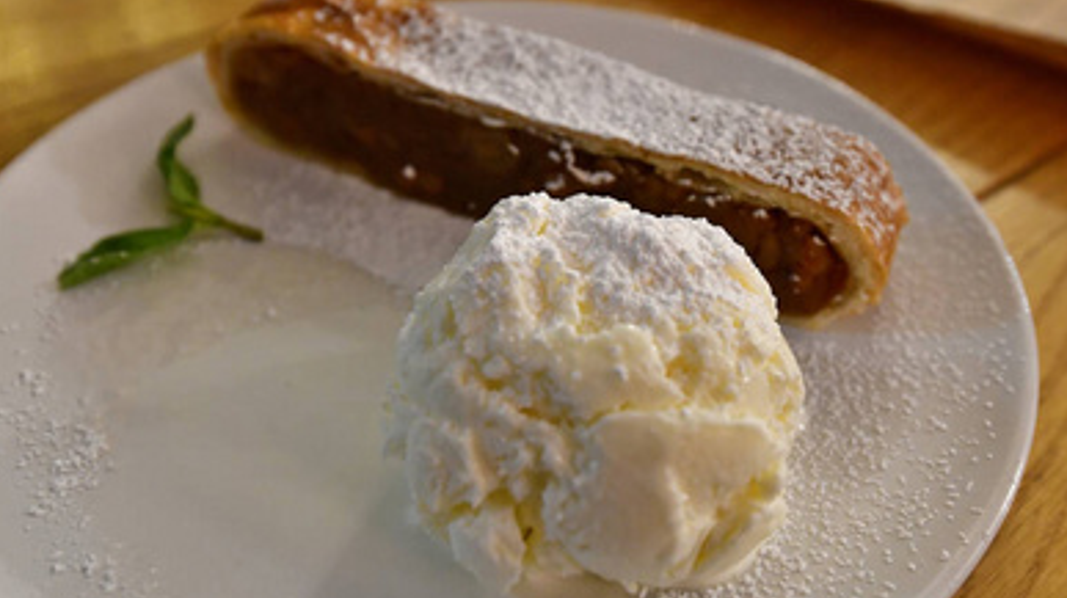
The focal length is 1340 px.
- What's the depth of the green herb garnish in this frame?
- 10.3 in
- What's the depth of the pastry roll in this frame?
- 10.3 in
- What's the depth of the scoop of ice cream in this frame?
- 7.9 in
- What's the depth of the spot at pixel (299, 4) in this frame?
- 11.2 in
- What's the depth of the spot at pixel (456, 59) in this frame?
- 10.9 in
